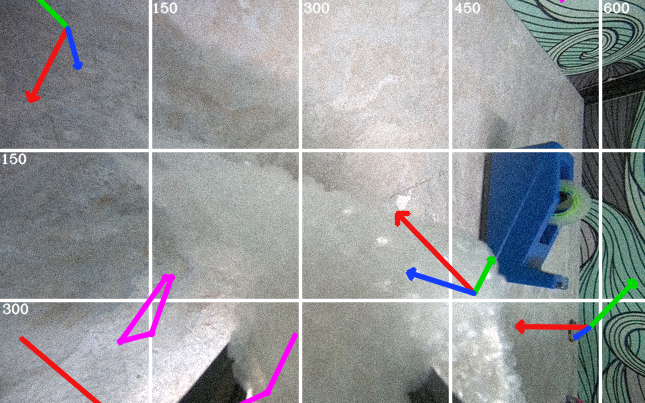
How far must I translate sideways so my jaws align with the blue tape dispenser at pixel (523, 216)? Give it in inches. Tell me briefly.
Close to 9.2 inches right.
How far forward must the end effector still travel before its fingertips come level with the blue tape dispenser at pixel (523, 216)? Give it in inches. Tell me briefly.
Approx. 6.3 inches.
